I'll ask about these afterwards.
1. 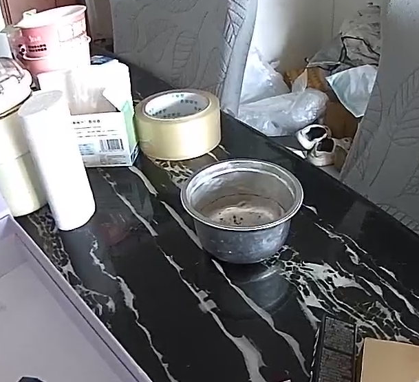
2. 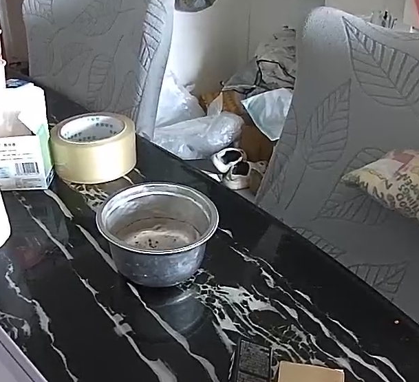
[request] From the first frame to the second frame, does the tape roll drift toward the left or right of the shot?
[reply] left
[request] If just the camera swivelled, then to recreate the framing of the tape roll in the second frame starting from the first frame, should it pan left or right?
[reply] right
